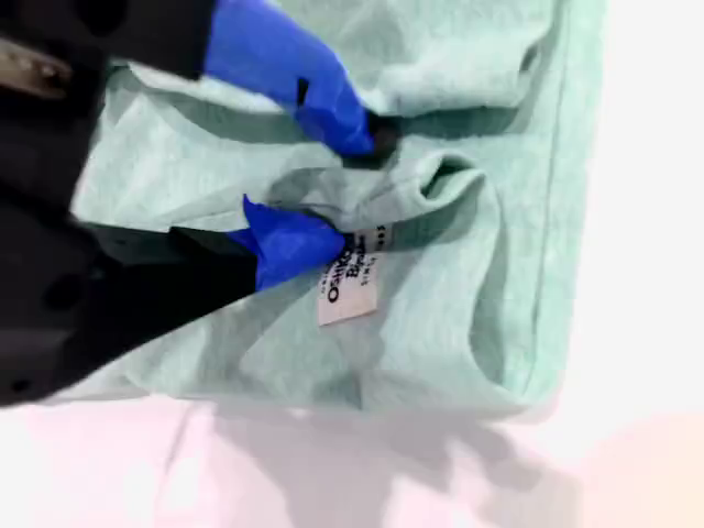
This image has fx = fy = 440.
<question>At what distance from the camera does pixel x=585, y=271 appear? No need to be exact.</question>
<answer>roughly 10 centimetres</answer>
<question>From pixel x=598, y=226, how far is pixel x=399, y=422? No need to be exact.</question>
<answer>roughly 7 centimetres</answer>
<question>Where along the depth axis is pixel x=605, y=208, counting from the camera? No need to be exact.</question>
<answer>roughly 10 centimetres</answer>
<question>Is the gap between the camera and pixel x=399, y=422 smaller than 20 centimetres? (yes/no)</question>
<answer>yes</answer>
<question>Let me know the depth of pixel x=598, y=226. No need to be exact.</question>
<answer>roughly 10 centimetres</answer>
